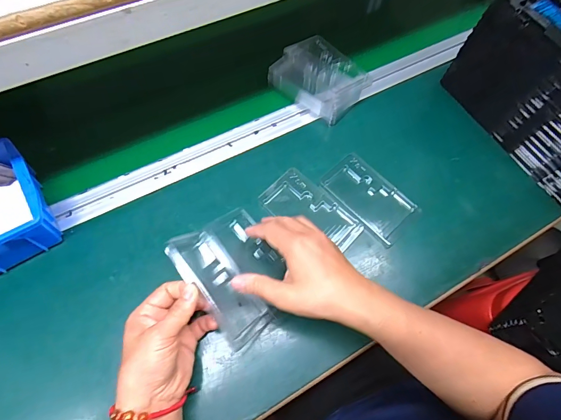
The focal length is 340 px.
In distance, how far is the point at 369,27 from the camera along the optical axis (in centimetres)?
92.8

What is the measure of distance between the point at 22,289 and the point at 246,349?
0.27 meters

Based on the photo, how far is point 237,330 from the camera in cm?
38.2

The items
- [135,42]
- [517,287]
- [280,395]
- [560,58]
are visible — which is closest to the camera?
[135,42]

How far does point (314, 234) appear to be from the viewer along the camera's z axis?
339 mm

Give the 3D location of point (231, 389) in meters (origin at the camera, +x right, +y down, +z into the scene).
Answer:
(-0.051, 0.189, 0.361)

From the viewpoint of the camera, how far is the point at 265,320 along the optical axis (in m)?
0.39

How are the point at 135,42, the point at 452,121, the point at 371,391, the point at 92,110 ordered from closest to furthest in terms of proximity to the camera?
the point at 135,42 < the point at 371,391 < the point at 452,121 < the point at 92,110

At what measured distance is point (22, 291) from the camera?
39.6 centimetres

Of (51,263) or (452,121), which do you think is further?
(452,121)

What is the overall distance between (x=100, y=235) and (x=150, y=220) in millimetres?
61

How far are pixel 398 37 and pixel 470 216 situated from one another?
0.63 meters

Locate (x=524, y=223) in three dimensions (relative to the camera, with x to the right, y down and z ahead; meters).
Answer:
(0.331, 0.018, 0.466)

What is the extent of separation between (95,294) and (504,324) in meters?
0.64

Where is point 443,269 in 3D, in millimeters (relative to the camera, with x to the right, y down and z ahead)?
(203, 74, 428)

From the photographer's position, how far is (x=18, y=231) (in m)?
0.36

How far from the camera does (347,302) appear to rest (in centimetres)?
31.2

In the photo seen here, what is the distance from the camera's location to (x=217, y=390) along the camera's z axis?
0.36 m

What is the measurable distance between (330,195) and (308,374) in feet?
0.71

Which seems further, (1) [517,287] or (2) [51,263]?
(1) [517,287]

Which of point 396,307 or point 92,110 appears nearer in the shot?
point 396,307

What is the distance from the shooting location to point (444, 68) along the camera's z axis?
538 millimetres

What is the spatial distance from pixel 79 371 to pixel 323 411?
328mm
